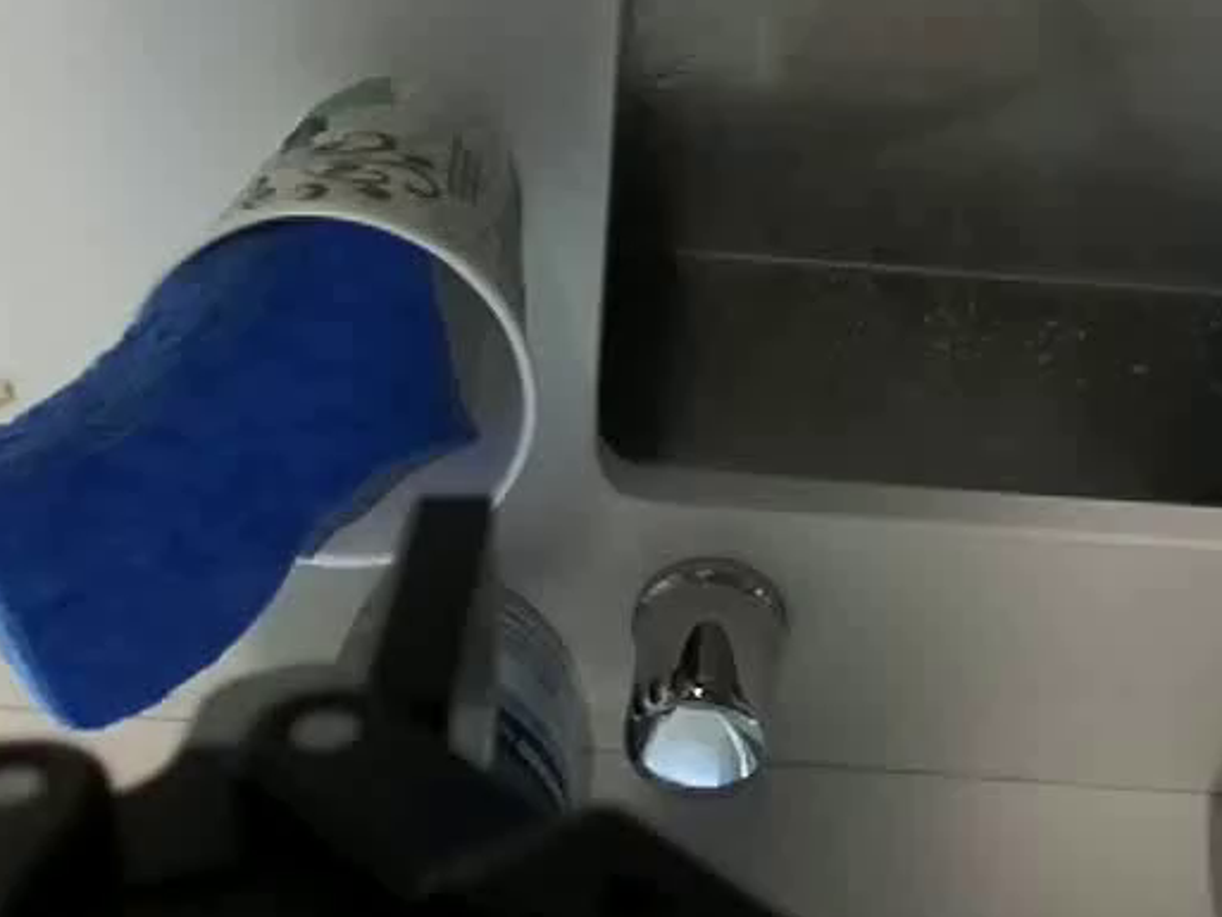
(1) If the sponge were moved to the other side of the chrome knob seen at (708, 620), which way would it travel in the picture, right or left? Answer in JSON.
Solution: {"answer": "right"}
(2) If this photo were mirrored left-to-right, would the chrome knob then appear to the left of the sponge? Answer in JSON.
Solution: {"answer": "yes"}
